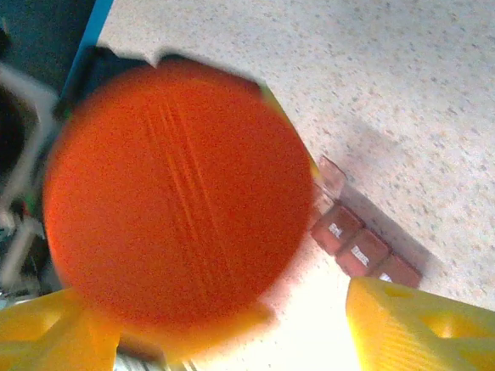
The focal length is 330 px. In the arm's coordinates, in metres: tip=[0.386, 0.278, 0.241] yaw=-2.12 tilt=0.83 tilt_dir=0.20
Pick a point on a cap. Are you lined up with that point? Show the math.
Cap: pixel (178, 219)
Going straight down, the gripper lands at: (397, 235)
Gap right in the picture ≈ 0.012 m (measured parallel to the ground, though from here the point appears left of the landing spot)
Gap up in the picture ≈ 0.023 m
Picture right, in the arm's axes = (cos(yaw), sin(yaw)) = (cos(-2.12), sin(-2.12)) = (-0.522, -0.853)
Picture up, in the arm's axes = (-sin(yaw), cos(yaw)) = (0.853, -0.522)
Move = gap right × picture right + gap up × picture up = 0.012 × (-0.522, -0.853) + 0.023 × (0.853, -0.522) = (0.013, -0.022) m
Target = tip + move = (0.386, 0.278) + (0.013, -0.022) = (0.399, 0.256) m
Distance to move = √(0.013² + (-0.022)²) = 0.026 m
Lined up (within 0.02 m)? 0.026 ≥ 0.02, so no
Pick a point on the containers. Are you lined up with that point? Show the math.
Containers: pixel (364, 248)
Going straight down, the gripper lands at: (397, 235)
Gap right in the picture ≈ -0.021 m
Gap up in the picture ≈ -0.009 m
Picture right, in the arm's axes = (cos(yaw), sin(yaw)) = (cos(-2.12), sin(-2.12)) = (-0.522, -0.853)
Picture up, in the arm's axes = (-sin(yaw), cos(yaw)) = (0.853, -0.522)
Move = gap right × picture right + gap up × picture up = -0.021 × (-0.522, -0.853) + (-0.009) × (0.853, -0.522) = (0.003, 0.023) m
Target = tip + move = (0.386, 0.278) + (0.003, 0.023) = (0.389, 0.301) m
Distance to move = √(0.003² + 0.023²) = 0.023 m
Lined up (within 0.02 m)? 0.023 ≥ 0.02, so no
